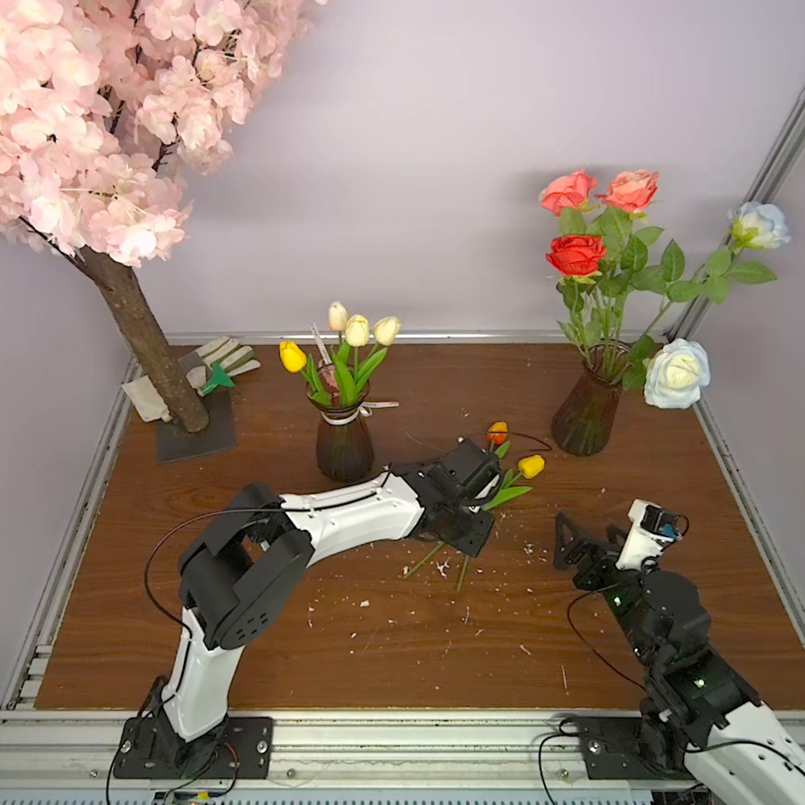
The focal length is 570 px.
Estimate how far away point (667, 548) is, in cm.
70.0
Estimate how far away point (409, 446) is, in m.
1.071
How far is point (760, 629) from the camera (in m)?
0.852
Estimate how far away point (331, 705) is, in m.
0.786
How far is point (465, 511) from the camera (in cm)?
78.8
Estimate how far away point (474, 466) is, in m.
0.714
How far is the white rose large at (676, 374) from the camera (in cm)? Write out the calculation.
Endpoints: (676, 338), (676, 409)
True size: about 8.9 cm
Apparent size = 409 - 338 = 71 px
Distance from the camera = focal length * true size / apparent size = 570 * 8.9 / 71 = 71.5 cm
